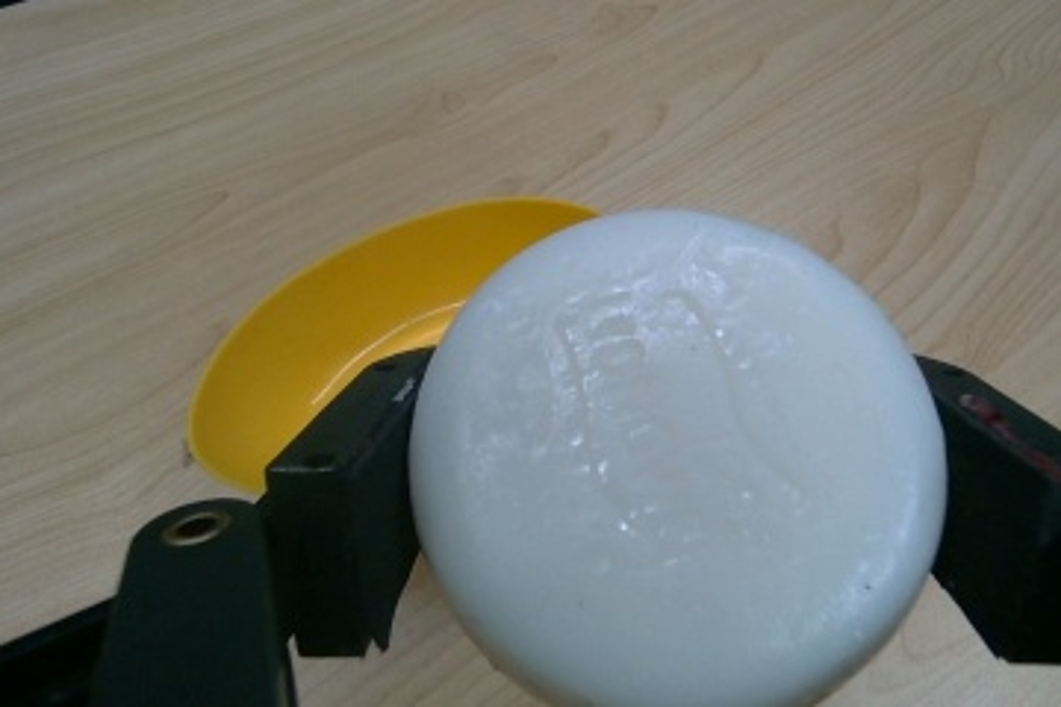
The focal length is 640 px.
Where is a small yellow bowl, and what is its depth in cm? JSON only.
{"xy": [366, 307], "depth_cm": 19.0}
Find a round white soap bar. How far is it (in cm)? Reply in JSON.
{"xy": [679, 478], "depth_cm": 6.5}
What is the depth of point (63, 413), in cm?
21.3
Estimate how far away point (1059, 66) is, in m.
0.325
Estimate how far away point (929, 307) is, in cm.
24.8
